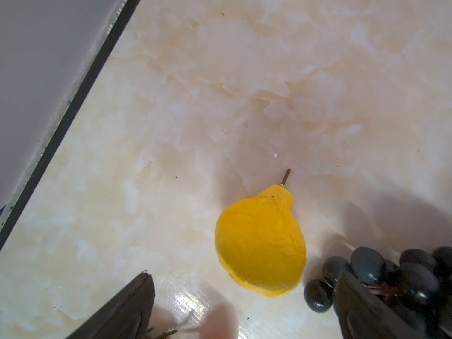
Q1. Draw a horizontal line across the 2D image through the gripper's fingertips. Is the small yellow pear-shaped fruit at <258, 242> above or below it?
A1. above

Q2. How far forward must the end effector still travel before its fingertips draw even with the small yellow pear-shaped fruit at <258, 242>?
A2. 1.1 cm

